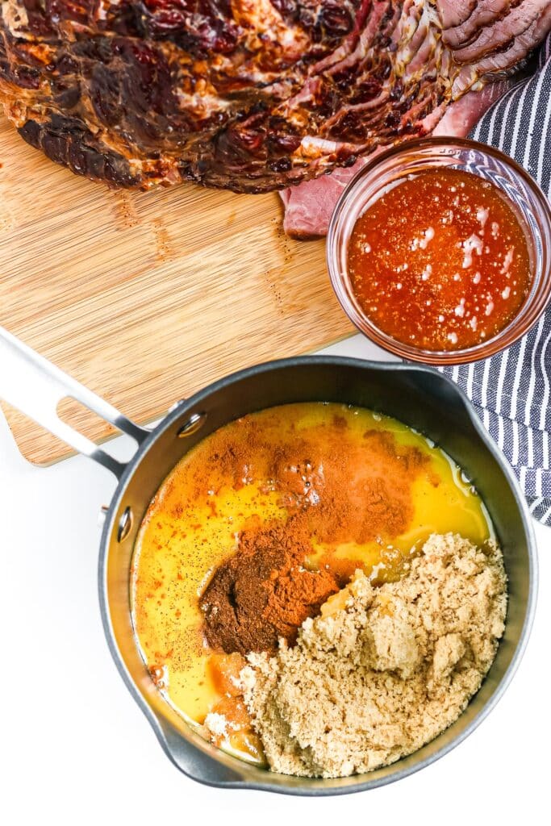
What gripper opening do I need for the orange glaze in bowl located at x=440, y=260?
78 mm
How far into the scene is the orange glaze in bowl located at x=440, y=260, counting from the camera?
544 mm
